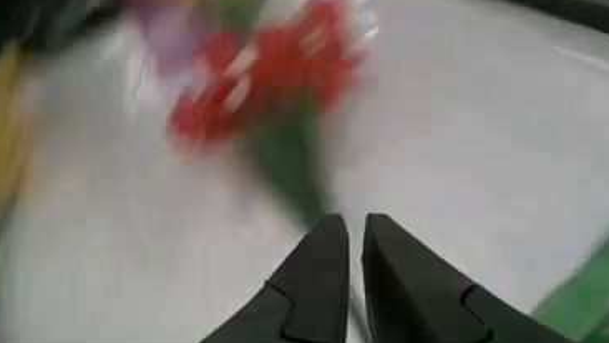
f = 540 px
(1) Tell me the distance between the camera and the spot at pixel column 10, row 312. Report lengths in mm. No need to be exact. Digits only.
Solution: 334
(2) Relative to the camera, is the spot at pixel column 116, row 284 nearer than the spot at pixel column 136, row 202?
Solution: yes
(3) The spot at pixel column 251, row 141 — depth in mm? No need to be exact. Digits only.
Solution: 376
